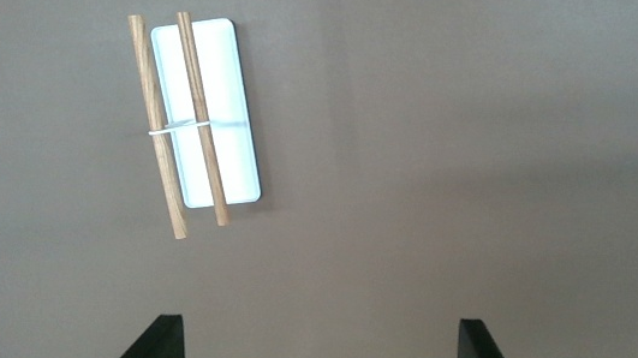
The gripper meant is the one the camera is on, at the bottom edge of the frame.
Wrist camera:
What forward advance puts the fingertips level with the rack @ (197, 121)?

roughly 36.1 cm

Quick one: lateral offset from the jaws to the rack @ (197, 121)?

left: 16.1 cm

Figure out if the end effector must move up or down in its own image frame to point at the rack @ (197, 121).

up

